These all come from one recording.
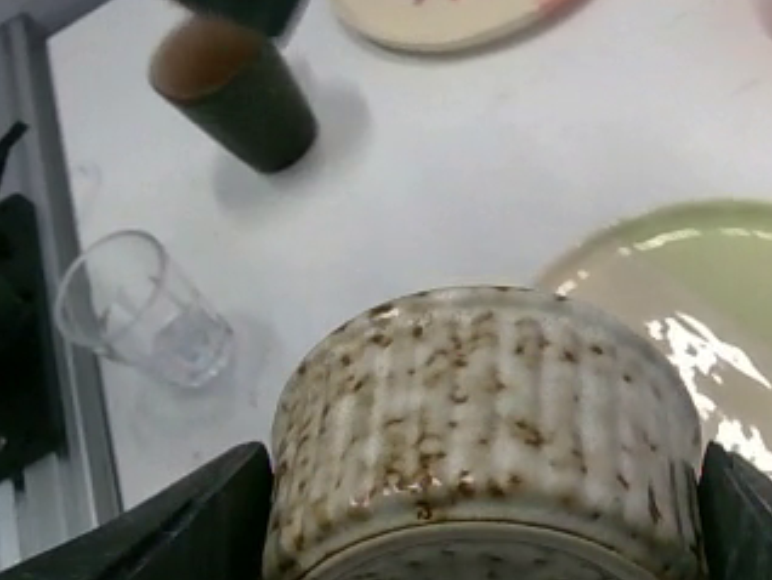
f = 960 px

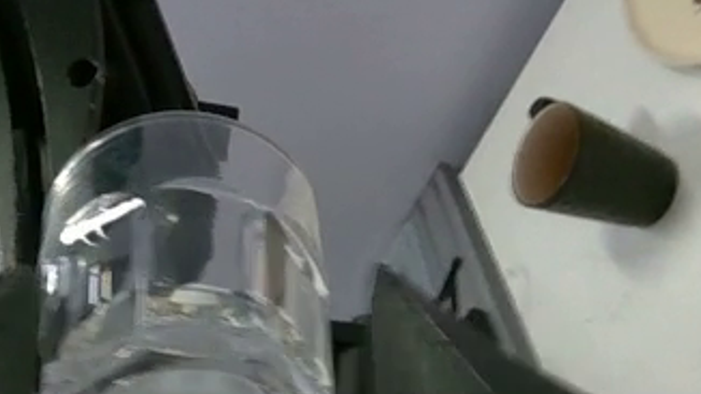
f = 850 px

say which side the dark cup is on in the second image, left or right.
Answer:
Right
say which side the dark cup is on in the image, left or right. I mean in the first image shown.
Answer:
Left
